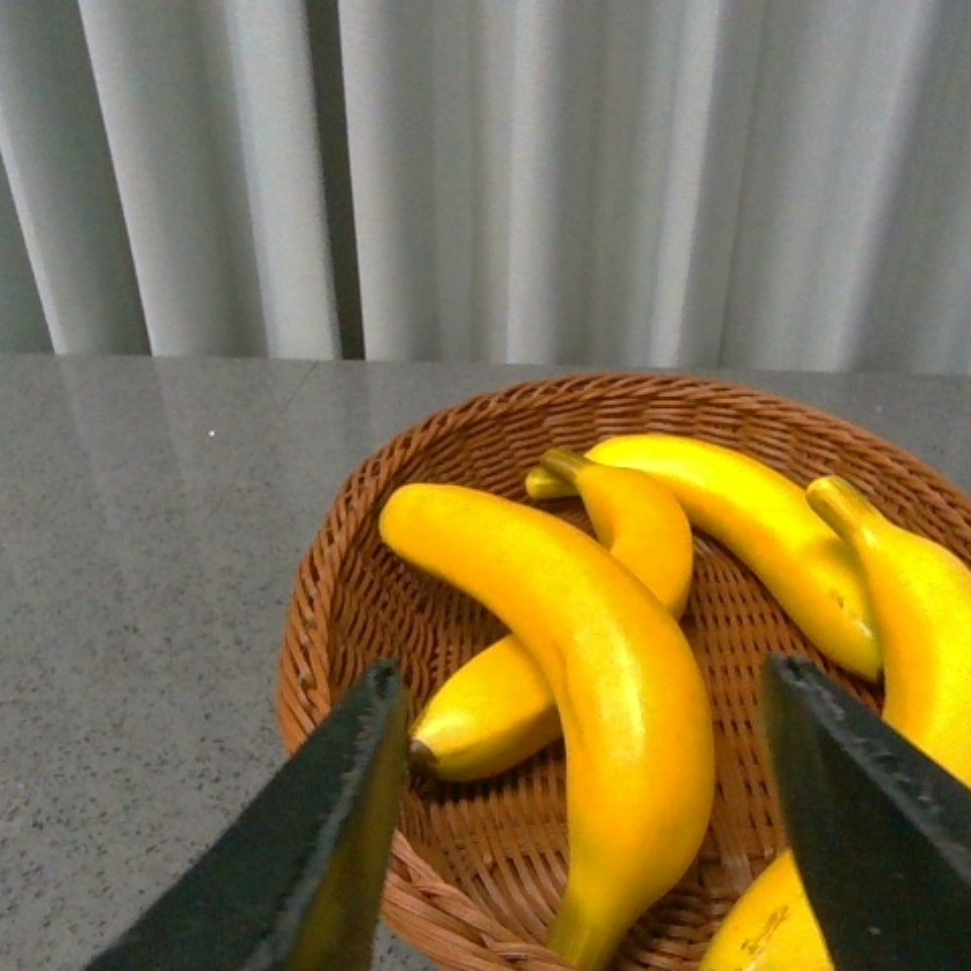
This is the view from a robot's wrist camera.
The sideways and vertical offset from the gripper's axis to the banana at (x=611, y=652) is 0.026 m right and 0.083 m down.
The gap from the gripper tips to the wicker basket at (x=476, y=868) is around 0.167 m.
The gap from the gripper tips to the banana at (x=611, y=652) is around 0.133 m.
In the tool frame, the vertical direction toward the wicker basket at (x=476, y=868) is down.
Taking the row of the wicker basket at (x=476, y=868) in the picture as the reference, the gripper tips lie above it.
